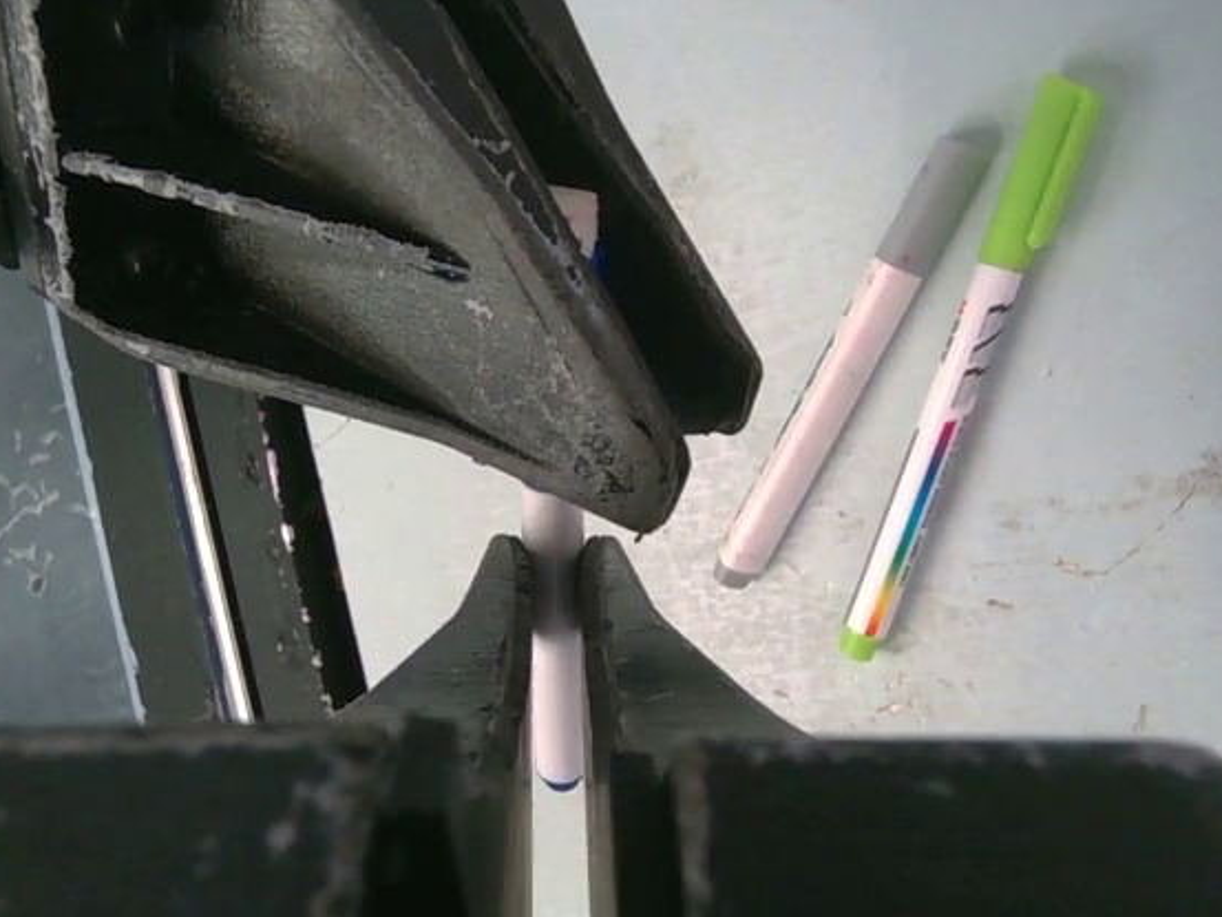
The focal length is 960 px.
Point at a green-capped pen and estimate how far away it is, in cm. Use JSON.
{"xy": [1068, 107], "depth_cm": 19.7}
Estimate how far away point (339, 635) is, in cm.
35.7
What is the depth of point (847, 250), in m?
0.236
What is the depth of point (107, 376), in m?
0.412
